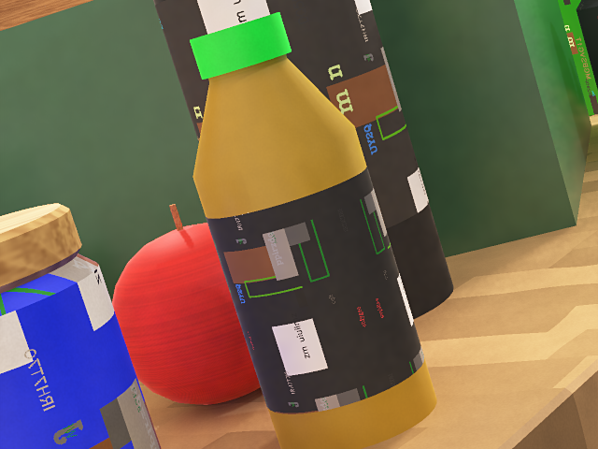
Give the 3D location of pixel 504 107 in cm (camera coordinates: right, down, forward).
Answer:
(9.7, -5.5, 61.1)

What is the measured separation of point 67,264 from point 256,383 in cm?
14.5

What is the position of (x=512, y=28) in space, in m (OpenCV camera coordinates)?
(0.099, -0.091, 0.601)

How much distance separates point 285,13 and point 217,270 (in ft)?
0.36

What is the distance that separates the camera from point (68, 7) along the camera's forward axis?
300.6 cm

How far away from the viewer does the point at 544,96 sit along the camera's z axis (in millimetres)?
622

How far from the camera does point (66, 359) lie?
0.35 meters

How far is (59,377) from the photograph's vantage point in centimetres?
34.9

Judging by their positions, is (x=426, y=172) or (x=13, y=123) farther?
(x=13, y=123)

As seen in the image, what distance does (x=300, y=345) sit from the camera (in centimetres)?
40.3

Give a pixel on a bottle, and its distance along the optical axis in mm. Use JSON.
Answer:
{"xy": [304, 249], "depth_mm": 396}

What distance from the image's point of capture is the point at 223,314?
47.1cm

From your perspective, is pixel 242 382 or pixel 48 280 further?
pixel 242 382

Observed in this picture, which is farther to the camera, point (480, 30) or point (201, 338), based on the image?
point (480, 30)

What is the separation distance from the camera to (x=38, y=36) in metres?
0.66

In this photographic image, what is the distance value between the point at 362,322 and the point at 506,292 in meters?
0.15

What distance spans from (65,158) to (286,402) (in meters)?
0.30

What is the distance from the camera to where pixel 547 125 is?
608 mm
